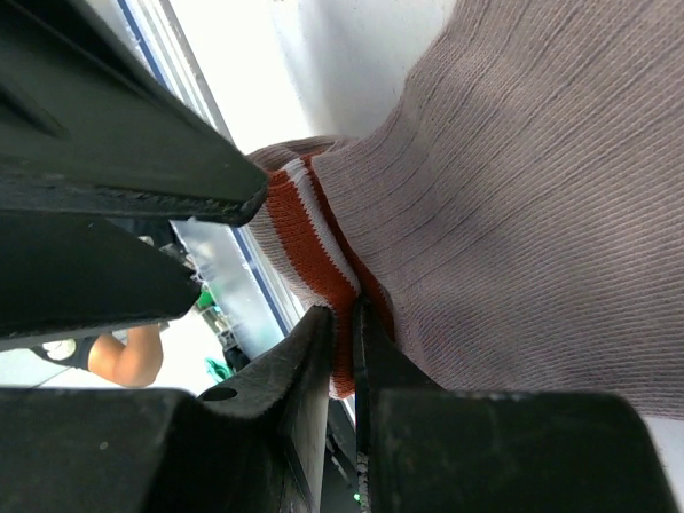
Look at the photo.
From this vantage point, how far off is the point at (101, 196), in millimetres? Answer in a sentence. The point at (101, 196) lies at roughly 72 mm from the camera.
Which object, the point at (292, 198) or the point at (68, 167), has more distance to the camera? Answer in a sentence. Checking the point at (292, 198) against the point at (68, 167), the farther from the camera turns out to be the point at (292, 198).
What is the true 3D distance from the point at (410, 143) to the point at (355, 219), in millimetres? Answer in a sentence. The real-world distance between the point at (410, 143) and the point at (355, 219) is approximately 28 mm.
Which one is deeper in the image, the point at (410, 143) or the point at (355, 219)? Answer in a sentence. Looking at the point at (355, 219) and the point at (410, 143), the one further back is the point at (355, 219).
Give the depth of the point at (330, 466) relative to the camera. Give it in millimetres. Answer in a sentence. The photo places the point at (330, 466) at a depth of 345 mm.
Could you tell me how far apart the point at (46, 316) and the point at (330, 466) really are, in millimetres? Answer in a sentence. The 3D distance between the point at (46, 316) and the point at (330, 466) comes to 291 mm.
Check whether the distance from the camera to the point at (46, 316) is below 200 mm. yes
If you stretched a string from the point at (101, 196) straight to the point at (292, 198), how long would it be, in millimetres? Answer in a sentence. Measured point to point, the point at (101, 196) and the point at (292, 198) are 56 mm apart.
